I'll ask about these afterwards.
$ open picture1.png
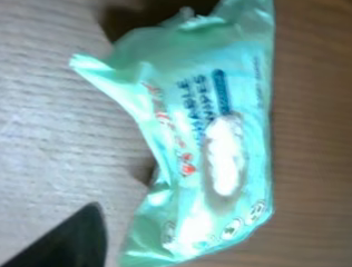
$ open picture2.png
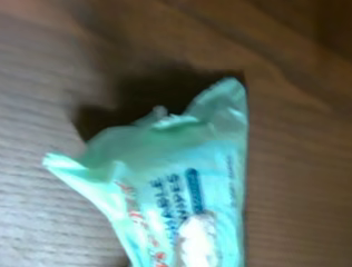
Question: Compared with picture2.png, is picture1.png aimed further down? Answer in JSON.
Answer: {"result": "yes"}

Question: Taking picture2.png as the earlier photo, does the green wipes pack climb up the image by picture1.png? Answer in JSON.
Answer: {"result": "yes"}

